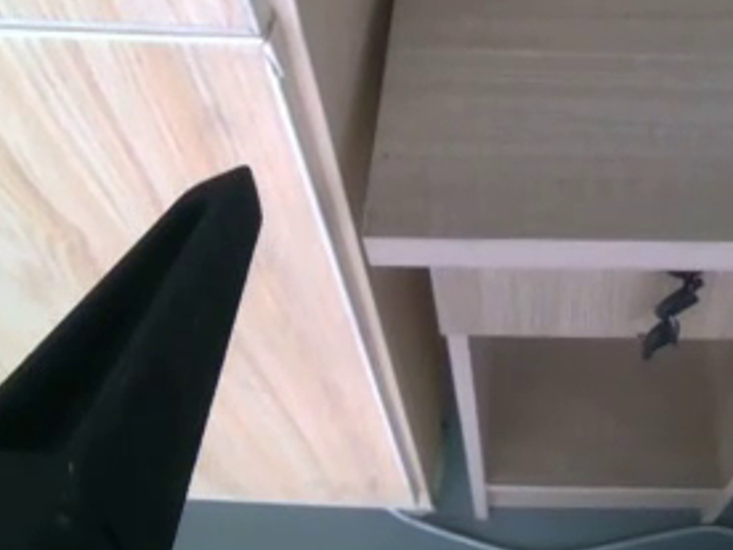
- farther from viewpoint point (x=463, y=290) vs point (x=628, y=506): point (x=628, y=506)
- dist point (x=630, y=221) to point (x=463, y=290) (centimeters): 12.0
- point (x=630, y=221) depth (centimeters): 43.4
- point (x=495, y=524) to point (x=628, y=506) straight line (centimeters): 16.2
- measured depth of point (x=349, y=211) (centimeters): 49.6
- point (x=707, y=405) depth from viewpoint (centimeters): 98.3
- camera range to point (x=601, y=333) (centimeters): 52.8
